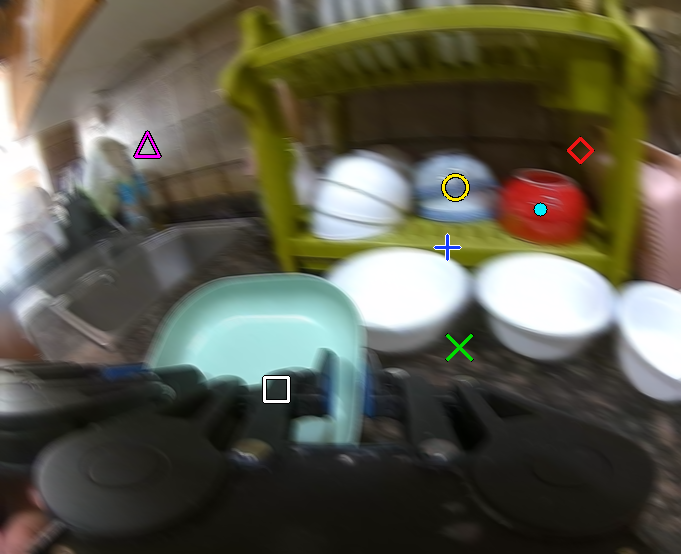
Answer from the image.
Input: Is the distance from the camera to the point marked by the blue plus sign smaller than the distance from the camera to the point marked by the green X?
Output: nope
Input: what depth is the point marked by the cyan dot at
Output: It's 305 millimeters away.
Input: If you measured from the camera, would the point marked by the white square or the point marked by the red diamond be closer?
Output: The point marked by the white square is nearer.
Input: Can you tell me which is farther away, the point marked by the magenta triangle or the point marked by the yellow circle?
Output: the point marked by the magenta triangle
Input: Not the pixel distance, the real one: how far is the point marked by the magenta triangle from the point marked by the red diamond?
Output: ~1165 millimeters
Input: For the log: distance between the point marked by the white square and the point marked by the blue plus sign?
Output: Around 303 millimeters.
